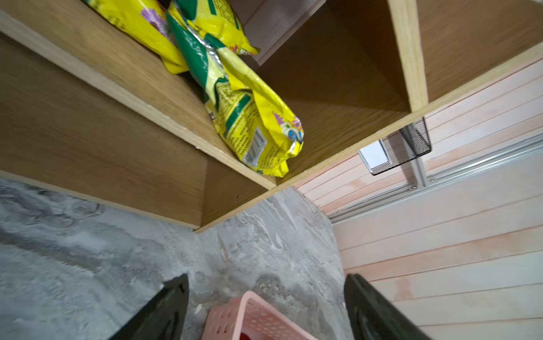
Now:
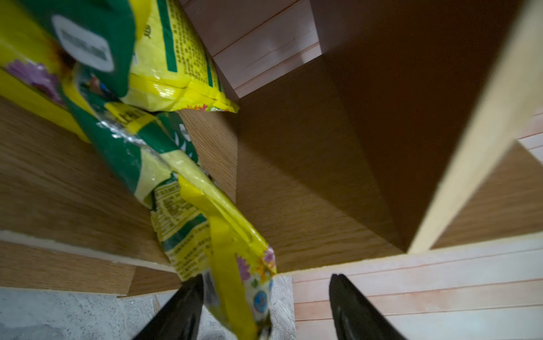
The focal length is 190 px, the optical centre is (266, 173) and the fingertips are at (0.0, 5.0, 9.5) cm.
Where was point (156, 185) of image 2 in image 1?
[216, 80]
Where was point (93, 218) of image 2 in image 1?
[183, 113]
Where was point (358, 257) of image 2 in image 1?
[373, 131]
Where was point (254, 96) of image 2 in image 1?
[272, 58]
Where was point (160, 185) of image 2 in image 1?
[218, 81]
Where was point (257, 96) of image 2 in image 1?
[275, 57]
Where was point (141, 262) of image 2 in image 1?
[213, 149]
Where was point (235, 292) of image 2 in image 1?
[276, 129]
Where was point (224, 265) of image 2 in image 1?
[266, 117]
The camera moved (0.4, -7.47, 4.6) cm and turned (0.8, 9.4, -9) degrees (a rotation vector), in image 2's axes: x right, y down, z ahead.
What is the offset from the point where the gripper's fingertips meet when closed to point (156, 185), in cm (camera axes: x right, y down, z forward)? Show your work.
Same point in image 1: (216, 80)
Lens distortion: small, but non-square pixels can throw off triangulation
Depth ≈ 8.9 cm
Right of the camera = (x - centre x) · depth / focal length = (156 - 266) · 8.9 / 190 = -5.2 cm
Down from the camera = (y - centre y) · depth / focal length = (185 - 173) · 8.9 / 190 = 0.6 cm
From the fingertips = (right, down, depth) - fingertips = (-5.2, 0.6, 8.9) - (0.0, 5.0, 9.5) = (-5.2, -4.4, -0.6) cm
If I closed now, would that point be between the fingertips? no
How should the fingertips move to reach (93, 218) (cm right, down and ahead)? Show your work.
Same point in image 1: (183, 113)
Lens distortion: small
Without the rotation = (183, 113) rotated by (-0.8, -9.4, 9) degrees = (155, 95)
Shift in y = 95 - 218 = -123 px
Pixels from centre = 95 - 173 = -78 px
Depth = (focal length · move down - pixels from centre · move ahead) / shift = (190 · (-7.47) - (-78) · 4.6) / (-123) = (-1419.3 - (-358.8)) / (-123) = -1060.5 / (-123) = 8.6 cm
Right of the camera ≈ -7.9 cm
Down from the camera ≈ 1.9 cm
From the fingertips = (right, down, depth) - fingertips = (-7.9, 1.9, 8.6) - (0.0, 5.0, 9.5) = (-7.9, -3.1, -0.9) cm
If I closed now, would that point be between the fingertips? no
